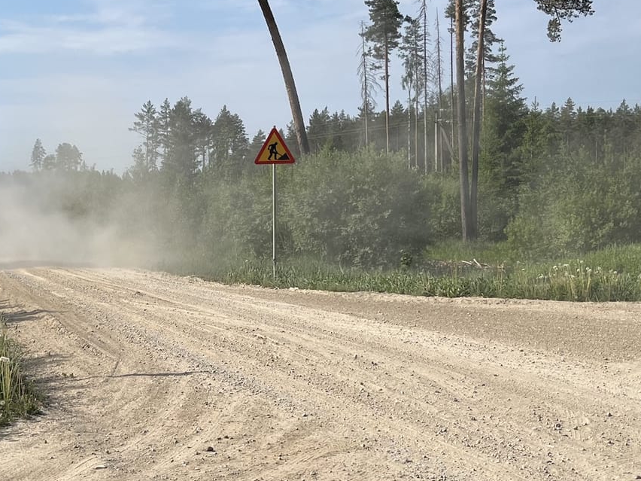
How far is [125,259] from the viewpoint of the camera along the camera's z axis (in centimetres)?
3419

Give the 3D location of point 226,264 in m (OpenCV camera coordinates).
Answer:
(-2.73, 0.70, 26.21)

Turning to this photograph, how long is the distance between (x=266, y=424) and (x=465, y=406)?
1.91m

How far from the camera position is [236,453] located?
7.42m

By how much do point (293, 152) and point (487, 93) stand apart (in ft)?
105

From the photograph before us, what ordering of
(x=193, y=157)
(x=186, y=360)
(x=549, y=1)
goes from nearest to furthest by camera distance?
(x=186, y=360), (x=549, y=1), (x=193, y=157)

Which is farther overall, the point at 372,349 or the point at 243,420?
the point at 372,349

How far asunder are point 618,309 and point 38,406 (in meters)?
9.72

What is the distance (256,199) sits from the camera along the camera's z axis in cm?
2847

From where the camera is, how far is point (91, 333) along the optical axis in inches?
549

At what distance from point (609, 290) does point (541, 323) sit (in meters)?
3.34

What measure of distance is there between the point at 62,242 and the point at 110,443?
36.5m

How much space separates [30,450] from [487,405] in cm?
425

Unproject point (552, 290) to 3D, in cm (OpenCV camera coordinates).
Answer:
(406, 90, 1710)

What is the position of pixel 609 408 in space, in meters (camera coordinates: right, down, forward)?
(2.61, 1.54, 8.89)

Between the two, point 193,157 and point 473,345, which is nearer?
point 473,345

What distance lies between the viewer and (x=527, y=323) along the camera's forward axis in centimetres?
1405

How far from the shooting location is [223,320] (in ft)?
48.3

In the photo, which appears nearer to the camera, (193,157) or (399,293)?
(399,293)

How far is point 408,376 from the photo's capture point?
33.4 feet

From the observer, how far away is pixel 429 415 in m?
8.50

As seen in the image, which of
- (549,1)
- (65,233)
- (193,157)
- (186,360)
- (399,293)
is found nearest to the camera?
(186,360)

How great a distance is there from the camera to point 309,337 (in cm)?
1281
